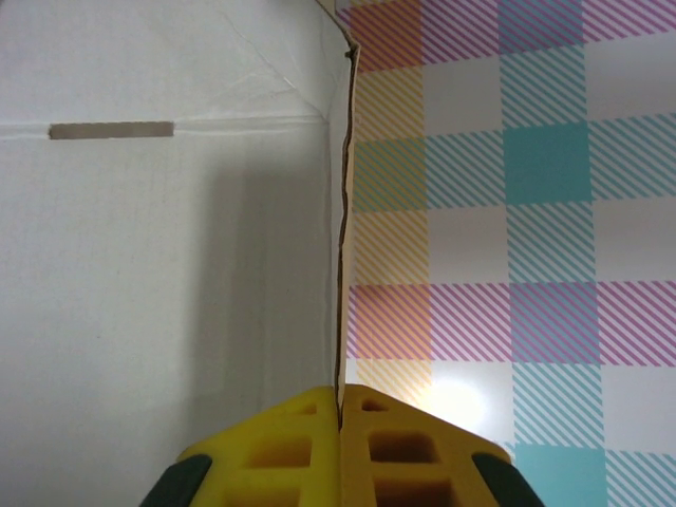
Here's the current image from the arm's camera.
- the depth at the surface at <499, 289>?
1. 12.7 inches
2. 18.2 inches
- 2
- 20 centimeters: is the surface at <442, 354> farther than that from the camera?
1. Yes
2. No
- 1
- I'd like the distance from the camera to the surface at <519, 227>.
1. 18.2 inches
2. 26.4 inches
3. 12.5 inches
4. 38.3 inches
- 1
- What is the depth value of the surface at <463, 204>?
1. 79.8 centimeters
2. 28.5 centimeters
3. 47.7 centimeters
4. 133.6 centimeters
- 3
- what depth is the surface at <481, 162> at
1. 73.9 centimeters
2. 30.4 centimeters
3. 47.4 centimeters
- 3
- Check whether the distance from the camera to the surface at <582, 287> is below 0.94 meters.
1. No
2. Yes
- 2
